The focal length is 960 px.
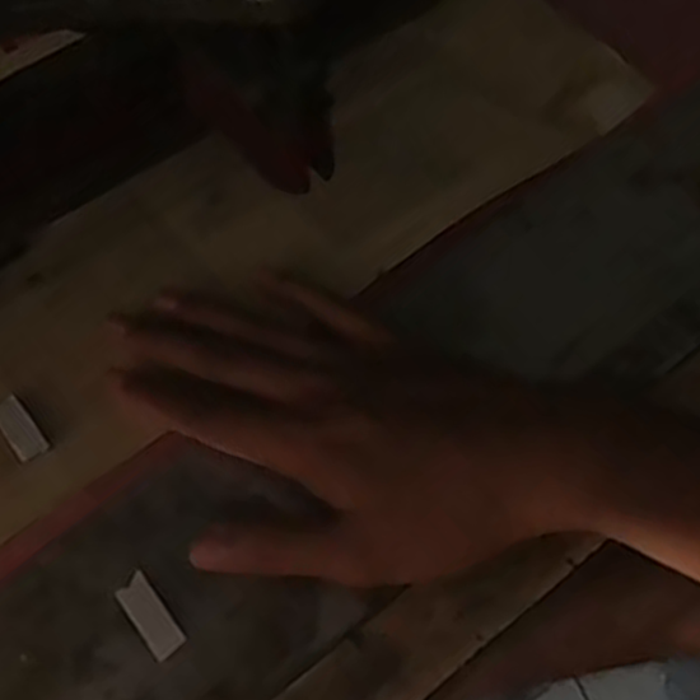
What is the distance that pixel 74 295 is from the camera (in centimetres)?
42.1

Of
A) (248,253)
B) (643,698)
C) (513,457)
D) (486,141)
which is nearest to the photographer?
(513,457)

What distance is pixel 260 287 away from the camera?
16.33 inches

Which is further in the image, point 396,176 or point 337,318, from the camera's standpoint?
point 396,176

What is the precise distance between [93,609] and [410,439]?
5.18 inches

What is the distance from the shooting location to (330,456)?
348 millimetres

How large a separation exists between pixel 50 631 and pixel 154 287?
148mm

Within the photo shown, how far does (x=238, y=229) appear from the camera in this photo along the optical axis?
1.456ft

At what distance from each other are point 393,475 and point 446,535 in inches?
1.09

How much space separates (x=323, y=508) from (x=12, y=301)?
0.18 meters

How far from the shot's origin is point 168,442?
37.8 cm

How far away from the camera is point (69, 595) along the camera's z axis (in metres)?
0.36

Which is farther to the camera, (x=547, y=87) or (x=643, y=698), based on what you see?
(x=643, y=698)

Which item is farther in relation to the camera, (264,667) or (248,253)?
(248,253)

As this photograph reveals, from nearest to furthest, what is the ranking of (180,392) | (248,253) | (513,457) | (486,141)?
(513,457) < (180,392) < (248,253) < (486,141)

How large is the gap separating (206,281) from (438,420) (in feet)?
0.44

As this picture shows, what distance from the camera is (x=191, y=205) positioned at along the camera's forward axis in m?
0.46

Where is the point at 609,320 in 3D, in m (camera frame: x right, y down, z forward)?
(0.113, -0.013, 0.413)

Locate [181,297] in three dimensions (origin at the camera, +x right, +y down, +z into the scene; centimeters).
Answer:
(-7.2, -2.3, 41.3)

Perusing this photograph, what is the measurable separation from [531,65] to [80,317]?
0.27 m

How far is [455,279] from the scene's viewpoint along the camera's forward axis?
42.1 cm

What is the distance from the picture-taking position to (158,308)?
0.41 metres

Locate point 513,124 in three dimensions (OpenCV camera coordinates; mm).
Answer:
(83, -115, 483)
